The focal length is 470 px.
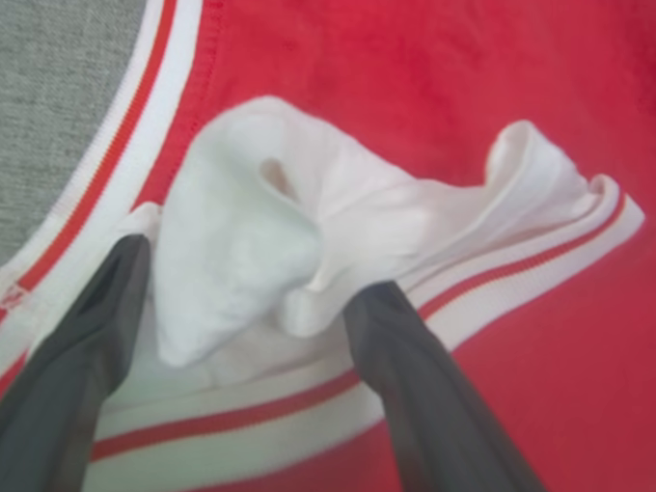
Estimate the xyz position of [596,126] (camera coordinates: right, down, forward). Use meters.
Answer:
(0.092, -0.041, 0.172)

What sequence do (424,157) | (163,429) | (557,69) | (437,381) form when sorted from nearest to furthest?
(437,381)
(163,429)
(424,157)
(557,69)

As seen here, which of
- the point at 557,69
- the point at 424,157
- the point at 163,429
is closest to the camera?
the point at 163,429

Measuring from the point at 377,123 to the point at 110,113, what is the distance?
75 millimetres

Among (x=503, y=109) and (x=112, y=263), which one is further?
(x=503, y=109)

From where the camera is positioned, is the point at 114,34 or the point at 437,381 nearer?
the point at 437,381

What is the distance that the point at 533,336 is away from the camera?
14.0 cm

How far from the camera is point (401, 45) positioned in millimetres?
148

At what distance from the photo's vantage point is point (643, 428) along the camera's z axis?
14.8 cm

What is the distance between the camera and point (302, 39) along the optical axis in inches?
5.31

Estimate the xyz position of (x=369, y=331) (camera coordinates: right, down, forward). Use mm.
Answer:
(7, 14, 84)

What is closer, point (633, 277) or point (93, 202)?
point (93, 202)

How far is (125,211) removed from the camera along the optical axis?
0.107 m

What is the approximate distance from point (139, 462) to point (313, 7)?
0.131m

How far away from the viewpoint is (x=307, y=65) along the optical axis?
0.438 feet

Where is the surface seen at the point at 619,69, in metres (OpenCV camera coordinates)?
(0.105, -0.064, 0.179)

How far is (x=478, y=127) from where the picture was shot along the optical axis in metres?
0.147

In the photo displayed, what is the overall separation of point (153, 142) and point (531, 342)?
0.115 meters

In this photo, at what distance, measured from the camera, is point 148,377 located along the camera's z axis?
0.323 feet

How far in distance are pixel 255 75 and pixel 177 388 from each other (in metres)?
0.084

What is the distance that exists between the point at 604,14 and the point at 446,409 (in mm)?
177

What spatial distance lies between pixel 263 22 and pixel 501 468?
12.2 cm

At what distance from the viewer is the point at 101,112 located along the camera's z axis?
0.112 metres
